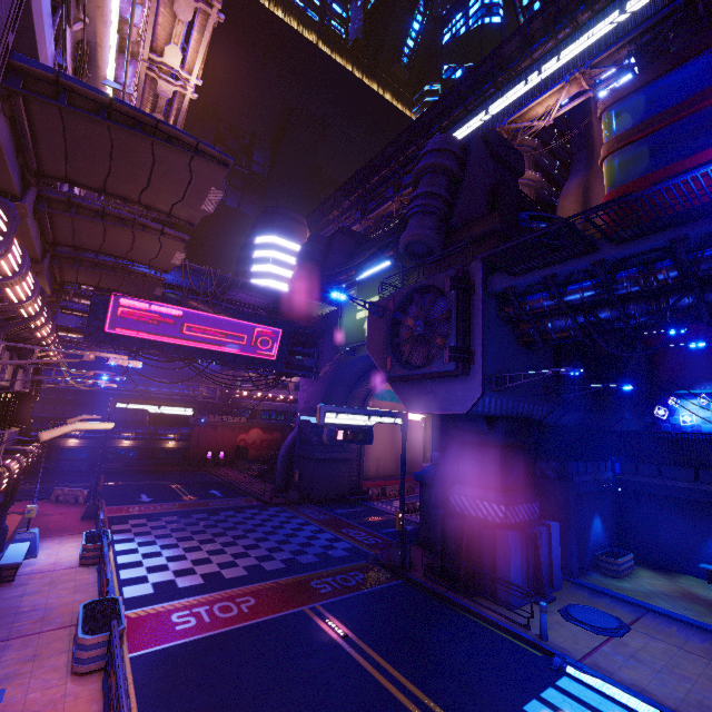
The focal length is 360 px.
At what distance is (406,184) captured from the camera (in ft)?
175

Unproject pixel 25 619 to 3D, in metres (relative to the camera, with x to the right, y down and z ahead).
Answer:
(-10.17, 8.08, 10.94)

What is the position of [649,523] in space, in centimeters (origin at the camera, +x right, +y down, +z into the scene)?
(1590, 908, 1931)

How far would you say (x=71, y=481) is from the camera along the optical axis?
33.0 metres

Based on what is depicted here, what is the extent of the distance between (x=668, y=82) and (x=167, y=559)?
47630mm

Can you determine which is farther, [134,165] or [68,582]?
[68,582]

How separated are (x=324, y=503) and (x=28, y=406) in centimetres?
2115

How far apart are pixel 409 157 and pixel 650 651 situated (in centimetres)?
5548

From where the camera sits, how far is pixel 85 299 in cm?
2423

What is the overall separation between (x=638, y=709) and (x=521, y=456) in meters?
8.71

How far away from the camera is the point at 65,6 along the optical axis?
26.3ft

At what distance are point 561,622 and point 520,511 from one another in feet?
12.6

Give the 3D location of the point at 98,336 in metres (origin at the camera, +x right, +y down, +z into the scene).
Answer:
(-16.97, -1.28, 23.45)

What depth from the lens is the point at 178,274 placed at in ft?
78.5

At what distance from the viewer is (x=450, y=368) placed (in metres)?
13.6

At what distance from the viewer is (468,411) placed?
13.8m

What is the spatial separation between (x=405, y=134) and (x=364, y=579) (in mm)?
53081

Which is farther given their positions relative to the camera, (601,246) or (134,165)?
(601,246)

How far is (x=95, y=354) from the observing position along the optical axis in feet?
27.2

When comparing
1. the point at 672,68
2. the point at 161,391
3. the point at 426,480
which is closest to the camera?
the point at 426,480

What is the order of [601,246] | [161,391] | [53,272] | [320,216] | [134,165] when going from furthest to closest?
[320,216]
[161,391]
[53,272]
[601,246]
[134,165]

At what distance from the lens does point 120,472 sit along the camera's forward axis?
38.8 meters

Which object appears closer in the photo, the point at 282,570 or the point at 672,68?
the point at 282,570
